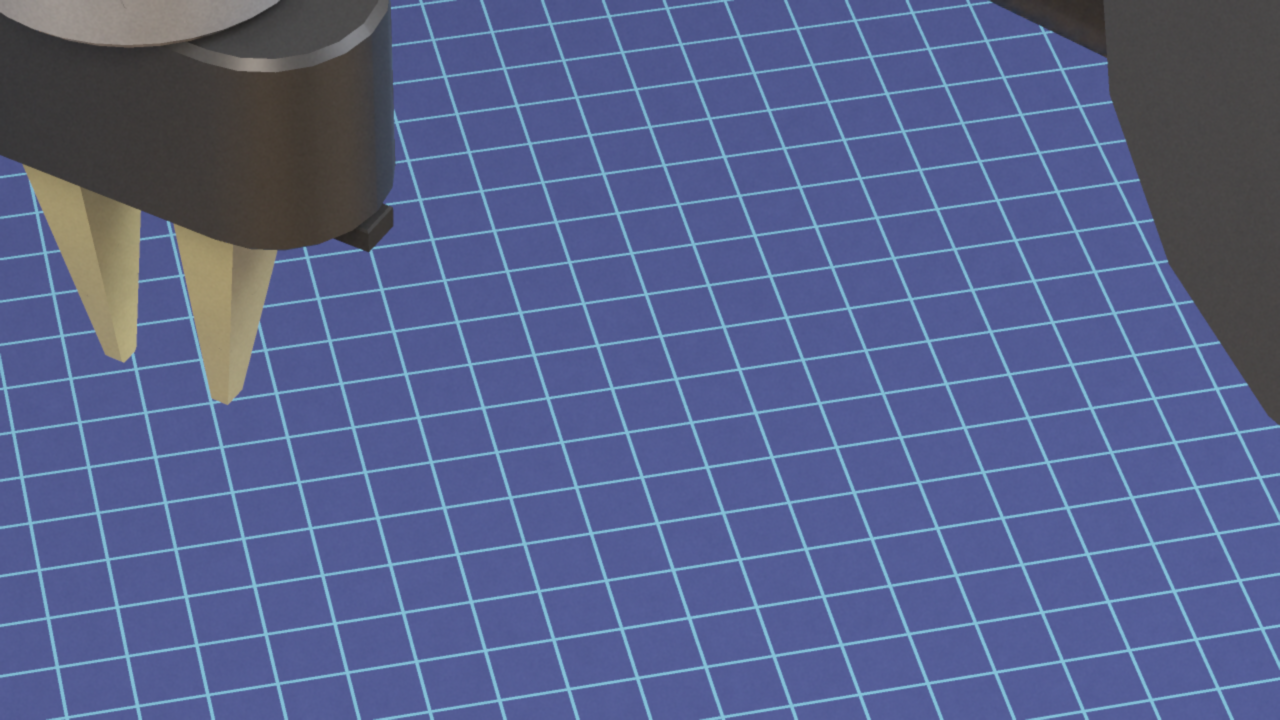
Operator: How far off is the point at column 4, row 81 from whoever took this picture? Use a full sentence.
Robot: The distance from the camera to the point at column 4, row 81 is 89 centimetres.
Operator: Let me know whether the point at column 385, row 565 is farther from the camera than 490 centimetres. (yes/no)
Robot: no
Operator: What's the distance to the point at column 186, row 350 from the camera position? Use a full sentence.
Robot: From the viewpoint of this photo, the point at column 186, row 350 is 219 centimetres away.
